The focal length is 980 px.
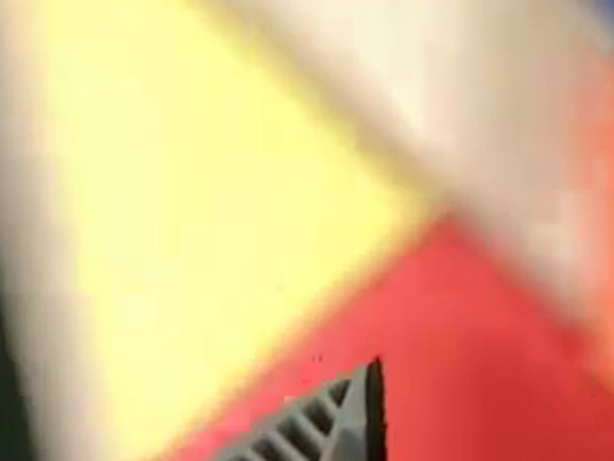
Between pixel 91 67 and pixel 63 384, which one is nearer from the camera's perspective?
pixel 91 67

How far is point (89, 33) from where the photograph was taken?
0.138 m

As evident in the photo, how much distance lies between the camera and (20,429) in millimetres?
169

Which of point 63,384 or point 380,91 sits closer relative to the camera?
point 380,91

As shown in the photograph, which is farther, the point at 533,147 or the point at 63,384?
the point at 63,384

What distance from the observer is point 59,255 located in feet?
0.495

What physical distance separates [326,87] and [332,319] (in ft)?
0.119

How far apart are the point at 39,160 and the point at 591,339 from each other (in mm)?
85

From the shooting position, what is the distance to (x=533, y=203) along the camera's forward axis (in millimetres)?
140

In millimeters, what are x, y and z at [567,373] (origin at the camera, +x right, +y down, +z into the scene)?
(41, 22, 149)

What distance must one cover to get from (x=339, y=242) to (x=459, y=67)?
0.103 feet

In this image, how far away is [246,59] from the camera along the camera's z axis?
0.137 meters

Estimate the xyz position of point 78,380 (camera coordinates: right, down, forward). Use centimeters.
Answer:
(-3.6, 2.4, 16.0)

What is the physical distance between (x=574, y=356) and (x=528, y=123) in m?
0.038

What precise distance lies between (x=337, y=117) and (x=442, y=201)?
0.020 meters

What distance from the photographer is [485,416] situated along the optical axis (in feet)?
0.505

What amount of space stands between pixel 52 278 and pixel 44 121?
0.024m

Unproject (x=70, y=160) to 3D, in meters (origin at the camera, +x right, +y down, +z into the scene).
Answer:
(-0.033, -0.010, 0.145)

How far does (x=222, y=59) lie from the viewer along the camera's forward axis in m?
0.137

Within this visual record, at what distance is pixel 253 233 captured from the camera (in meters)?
0.147

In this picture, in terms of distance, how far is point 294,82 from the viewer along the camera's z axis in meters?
0.137
